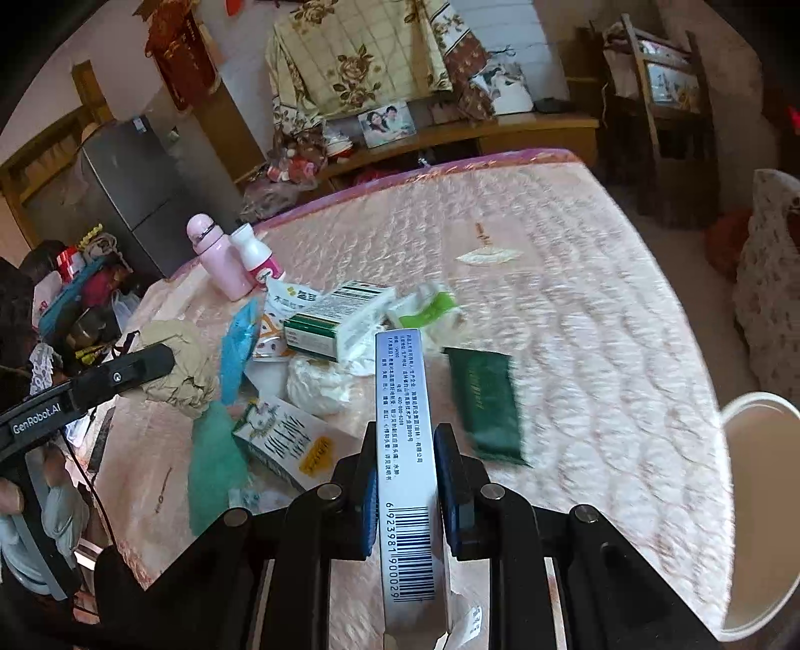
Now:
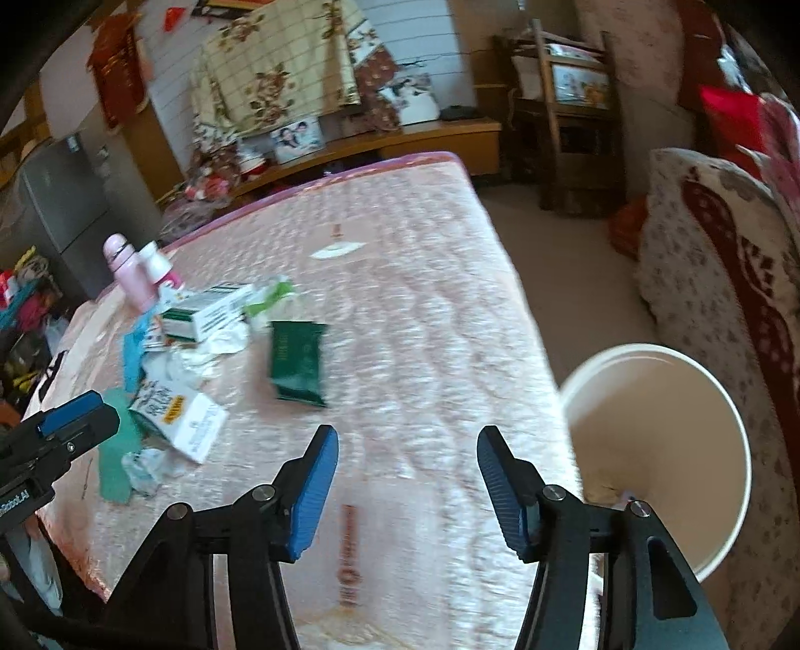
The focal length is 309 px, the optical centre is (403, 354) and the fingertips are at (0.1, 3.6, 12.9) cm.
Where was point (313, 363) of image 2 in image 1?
[513, 411]
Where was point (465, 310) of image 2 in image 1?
[654, 356]
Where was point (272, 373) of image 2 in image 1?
[468, 425]
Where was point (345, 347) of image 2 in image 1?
[534, 387]
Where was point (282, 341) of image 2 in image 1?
[471, 380]
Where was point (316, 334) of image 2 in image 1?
[507, 371]
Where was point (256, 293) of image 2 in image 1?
[401, 300]
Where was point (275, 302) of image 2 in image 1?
[435, 317]
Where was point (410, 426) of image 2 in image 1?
[616, 491]
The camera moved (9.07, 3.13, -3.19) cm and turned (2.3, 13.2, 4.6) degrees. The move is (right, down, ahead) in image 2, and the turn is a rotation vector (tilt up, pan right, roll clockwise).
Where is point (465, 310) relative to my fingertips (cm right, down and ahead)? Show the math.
In image 1: (654, 356)
Lens distortion: too large to triangulate
Depth by eye ≈ 24.1 cm
Right of the camera ≈ 5.0 cm
Down from the camera ≈ -3.5 cm
From the fingertips = (right, down, depth) − fingertips = (5.0, -3.5, 24.1) − (0.1, 3.6, 12.9) = (4.9, -7.1, 11.2) cm
If I closed now, would that point be between the fingertips? no
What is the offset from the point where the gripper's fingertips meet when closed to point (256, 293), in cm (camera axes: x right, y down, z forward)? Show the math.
In image 1: (401, 300)
Lens distortion: too large to triangulate
Depth by eye ≈ 30.2 cm
Right of the camera ≈ -15.8 cm
Down from the camera ≈ -6.6 cm
From the fingertips = (right, down, depth) − fingertips = (-15.8, -6.6, 30.2) − (0.1, 3.6, 12.9) = (-15.9, -10.2, 17.3) cm
If I closed now, would that point be between the fingertips? no
